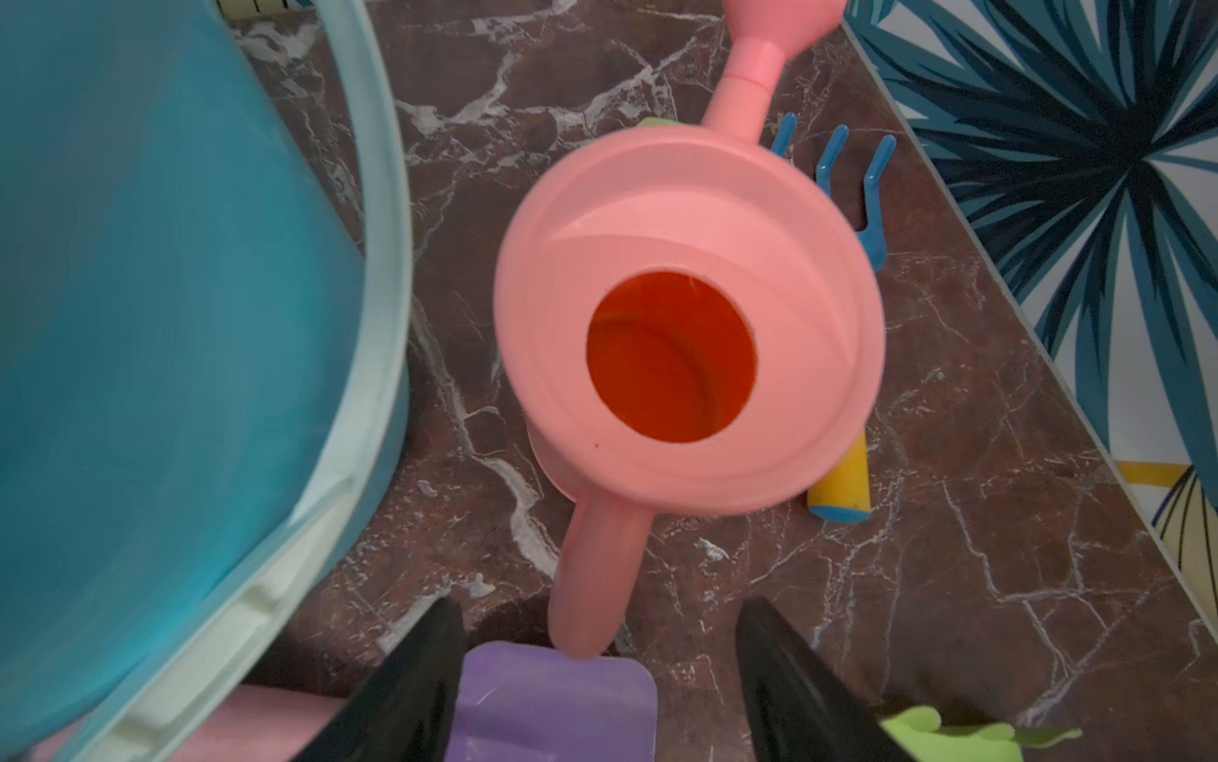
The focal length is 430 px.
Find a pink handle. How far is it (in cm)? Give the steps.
Location: (598, 596)
Opposite edges: (558, 566), (632, 587)
Apparent span = √((632 - 558)² + (587 - 566)²) = 77 px
Real span ≈ 1.8 cm
Depth = focal length × real span / apparent span = 430 × 1.8 / 77 = 10.1 cm
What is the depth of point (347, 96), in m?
0.091
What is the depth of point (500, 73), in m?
0.271
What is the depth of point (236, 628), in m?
0.086
